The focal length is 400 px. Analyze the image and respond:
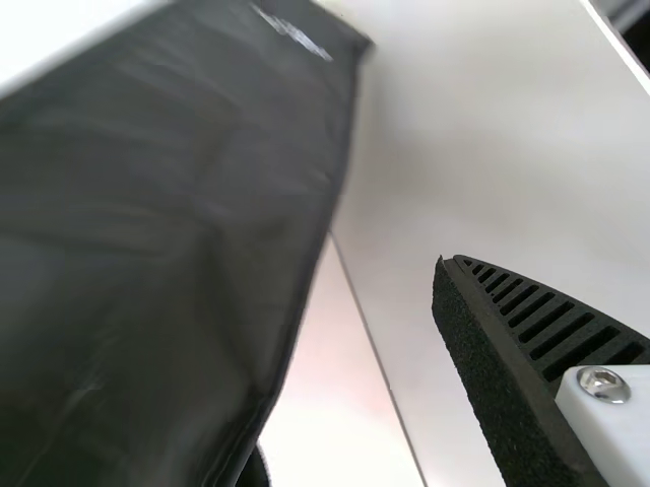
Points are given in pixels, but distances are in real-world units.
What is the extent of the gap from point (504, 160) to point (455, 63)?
8.8 cm

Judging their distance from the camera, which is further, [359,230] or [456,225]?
[359,230]

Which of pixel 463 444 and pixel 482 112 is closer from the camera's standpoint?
pixel 482 112

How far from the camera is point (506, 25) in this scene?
0.27 meters

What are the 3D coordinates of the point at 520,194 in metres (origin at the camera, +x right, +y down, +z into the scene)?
(0.139, -0.035, 0.283)

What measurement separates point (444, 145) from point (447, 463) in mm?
331

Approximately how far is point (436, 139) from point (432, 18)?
96 millimetres

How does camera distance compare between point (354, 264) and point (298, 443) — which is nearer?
point (298, 443)

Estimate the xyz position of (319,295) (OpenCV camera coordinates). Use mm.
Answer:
(-8, 70, 528)

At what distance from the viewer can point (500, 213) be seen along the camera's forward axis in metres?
0.30

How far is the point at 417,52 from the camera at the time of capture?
34.5cm

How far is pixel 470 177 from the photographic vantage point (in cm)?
31.7

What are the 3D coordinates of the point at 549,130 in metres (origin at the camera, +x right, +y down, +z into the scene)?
(0.146, -0.073, 0.258)

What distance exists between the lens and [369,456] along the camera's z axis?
0.47 m

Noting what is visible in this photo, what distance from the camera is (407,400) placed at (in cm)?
47.1

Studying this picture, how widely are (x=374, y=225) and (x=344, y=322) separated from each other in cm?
14.0

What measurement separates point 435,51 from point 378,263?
236 millimetres

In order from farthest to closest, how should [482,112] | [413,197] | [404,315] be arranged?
1. [404,315]
2. [413,197]
3. [482,112]

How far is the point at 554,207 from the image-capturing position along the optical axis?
264mm

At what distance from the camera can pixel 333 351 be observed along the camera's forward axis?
0.50m

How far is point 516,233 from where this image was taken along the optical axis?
11.47 inches

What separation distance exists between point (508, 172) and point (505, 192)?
1.4 centimetres

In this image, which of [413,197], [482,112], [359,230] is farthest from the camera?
[359,230]
